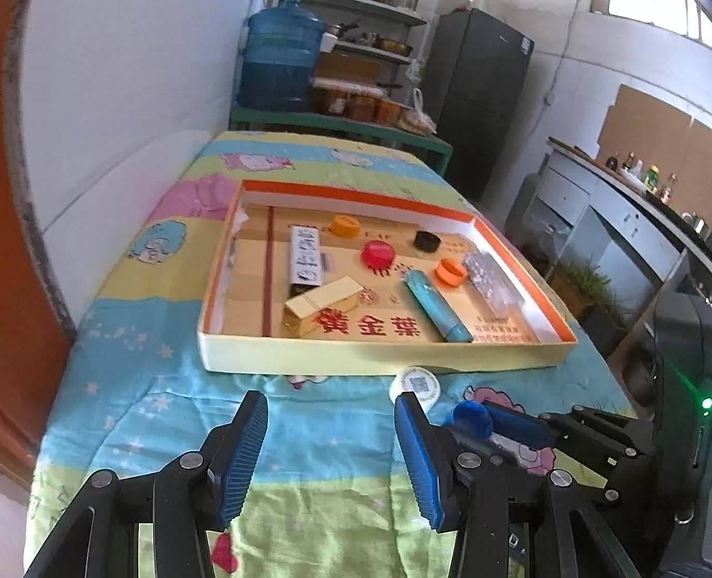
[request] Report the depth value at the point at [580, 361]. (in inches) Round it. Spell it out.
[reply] Eleven inches
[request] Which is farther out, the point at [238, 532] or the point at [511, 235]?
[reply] The point at [511, 235]
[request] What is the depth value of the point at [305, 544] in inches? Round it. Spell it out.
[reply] Four inches
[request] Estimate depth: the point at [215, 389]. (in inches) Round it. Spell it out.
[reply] Six inches
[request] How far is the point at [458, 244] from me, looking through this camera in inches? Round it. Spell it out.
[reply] Fifteen inches
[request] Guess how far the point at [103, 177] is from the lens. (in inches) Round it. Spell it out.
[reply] Seven inches
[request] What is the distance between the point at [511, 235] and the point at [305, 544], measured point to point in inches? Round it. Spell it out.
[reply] Seventy-seven inches
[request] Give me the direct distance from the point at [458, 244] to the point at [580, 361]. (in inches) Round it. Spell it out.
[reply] Eight inches
